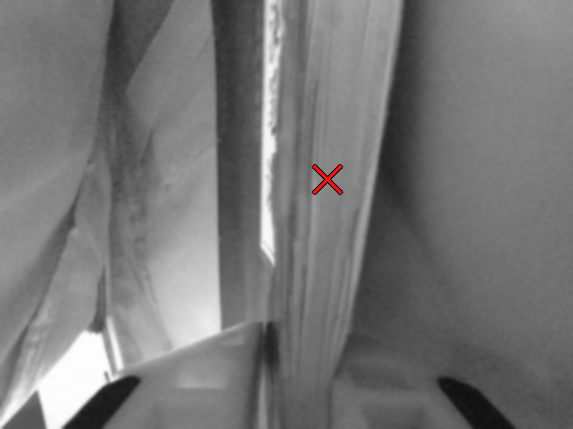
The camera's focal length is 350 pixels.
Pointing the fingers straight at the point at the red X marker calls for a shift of 0.006 m right and 0.050 m up.
